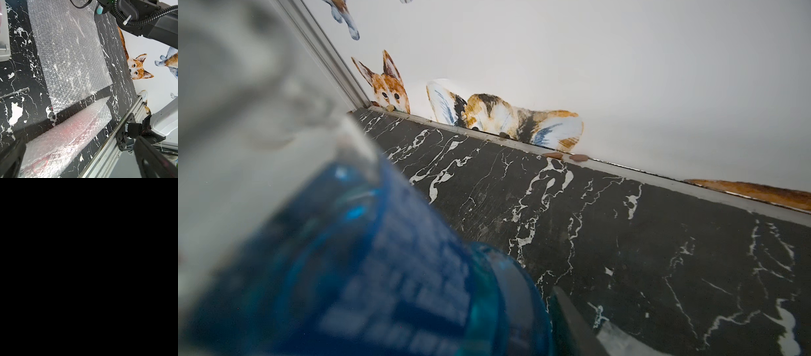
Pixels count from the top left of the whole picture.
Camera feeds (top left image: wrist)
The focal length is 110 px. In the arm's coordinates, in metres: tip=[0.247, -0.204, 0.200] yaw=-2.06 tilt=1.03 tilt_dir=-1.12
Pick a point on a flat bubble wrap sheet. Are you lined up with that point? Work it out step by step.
Flat bubble wrap sheet: pixel (70, 51)
Spot straight below the gripper: (15, 127)
Gap right in the image ≈ 0.128 m
Gap up in the image ≈ 0.209 m
Image right, in the arm's axes = (cos(yaw), sin(yaw)) = (cos(-2.06), sin(-2.06)) = (-0.470, -0.883)
Image up, in the arm's axes = (-sin(yaw), cos(yaw)) = (0.883, -0.470)
Move = gap right · image right + gap up · image up = 0.128 · (-0.470, -0.883) + 0.209 · (0.883, -0.470) = (0.124, -0.211) m
Target = tip + move = (0.247, -0.204) + (0.124, -0.211) = (0.371, -0.415) m
Length of the move = √(0.124² + (-0.211)²) = 0.245 m
Lined up (within 0.02 m)? 0.245 ≥ 0.02, so no
